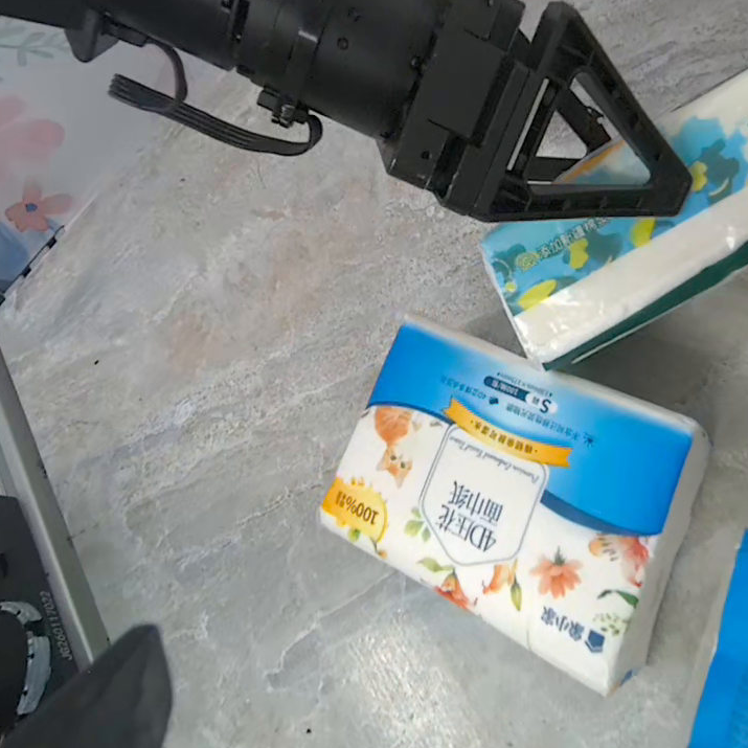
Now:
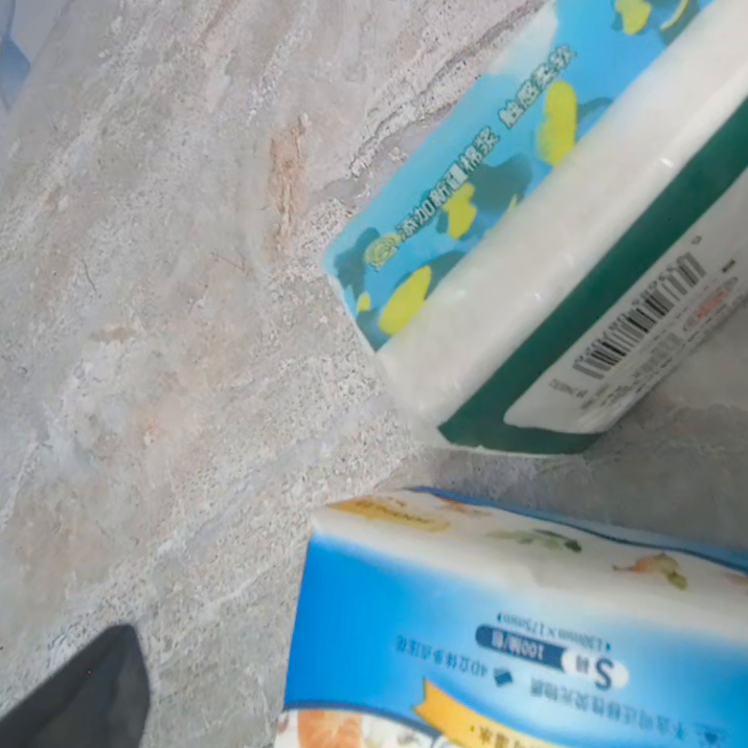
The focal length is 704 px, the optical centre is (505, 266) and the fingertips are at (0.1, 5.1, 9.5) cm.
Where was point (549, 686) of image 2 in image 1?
[516, 408]
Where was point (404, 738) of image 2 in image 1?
[433, 423]
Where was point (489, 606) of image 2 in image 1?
[494, 368]
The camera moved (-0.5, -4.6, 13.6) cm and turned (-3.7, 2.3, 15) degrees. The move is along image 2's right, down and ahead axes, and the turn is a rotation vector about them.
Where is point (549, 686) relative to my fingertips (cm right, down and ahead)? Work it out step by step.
Match in image 1: (516, 408)
Lens distortion: small
With the camera's turn undone = (516, 408) rotated by (3.7, -2.3, -15) degrees = (518, 358)
Shift in y = 358 - 686 = -328 px
Pixels from centre = 358 - 266 = 92 px
Depth = (focal length · move down - pixels from centre · move ahead) / shift = (704 · (-4.6) - 92 · 13.6) / (-328) = (-3238.4 - 1251.2) / (-328) = -4489.6 / (-328) = 13.7 cm
Right of the camera ≈ 0.9 cm
Down from the camera ≈ 7.7 cm
Offset = (right, down, depth) - fingertips = (0.9, 7.7, 13.7) - (0.1, 5.1, 9.5) = (0.8, 2.6, 4.2) cm
Between the fingers? no
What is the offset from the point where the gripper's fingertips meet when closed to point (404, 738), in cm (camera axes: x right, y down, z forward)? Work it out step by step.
Match in image 1: (433, 423)
Lens distortion: small
With the camera's turn undone = (433, 423) rotated by (3.7, -2.3, -15) degrees = (443, 394)
Shift in y = 394 - 738 = -344 px
Pixels from centre = 394 - 266 = 128 px
Depth = (focal length · move down - pixels from centre · move ahead) / shift = (704 · (-4.6) - 128 · 13.6) / (-344) = (-3238.4 - 1740.8) / (-344) = -4979.2 / (-344) = 14.5 cm
Right of the camera ≈ -2.1 cm
Down from the camera ≈ 9.1 cm
Offset = (right, down, depth) - fingertips = (-2.1, 9.1, 14.5) - (0.1, 5.1, 9.5) = (-2.2, 4.0, 5.0) cm
Between the fingers? no
